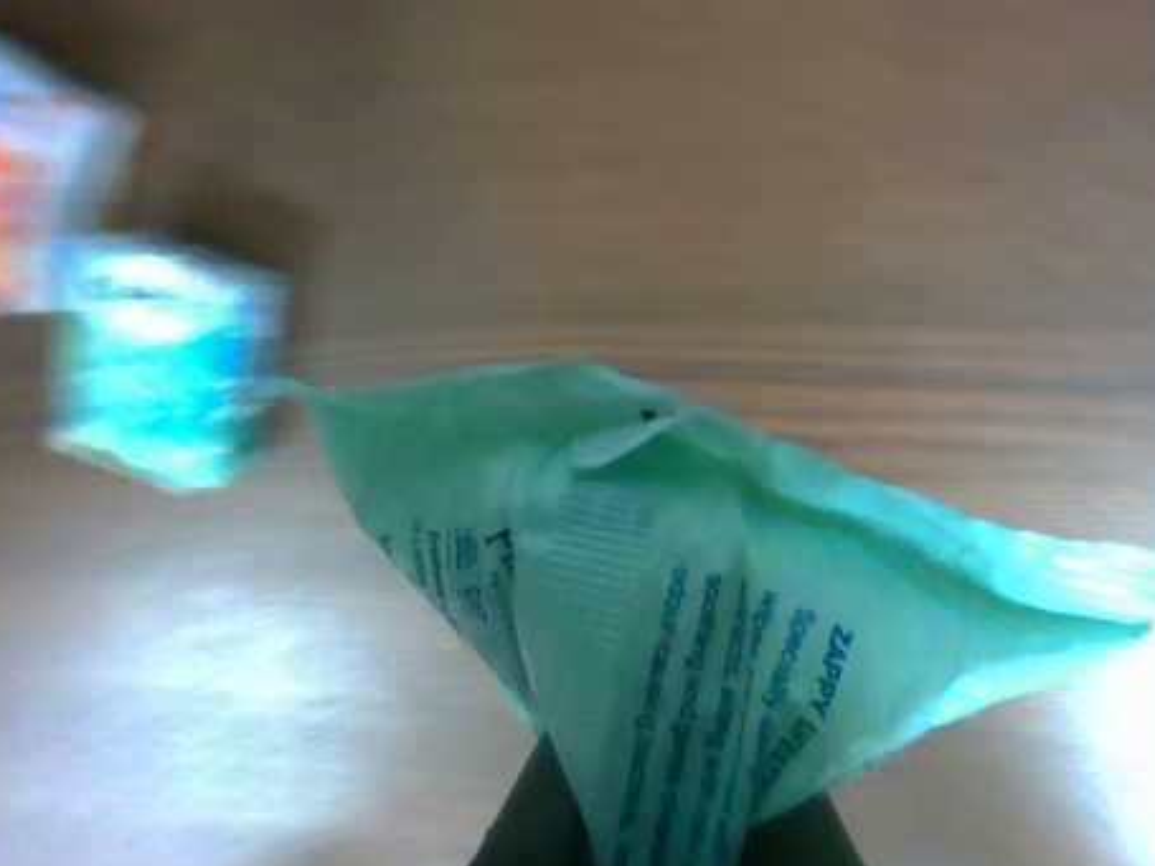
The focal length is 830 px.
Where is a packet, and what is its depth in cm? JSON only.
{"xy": [171, 328], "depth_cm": 26.3}
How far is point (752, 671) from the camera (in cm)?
7.4
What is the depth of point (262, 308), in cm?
27.6
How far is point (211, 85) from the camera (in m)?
0.267
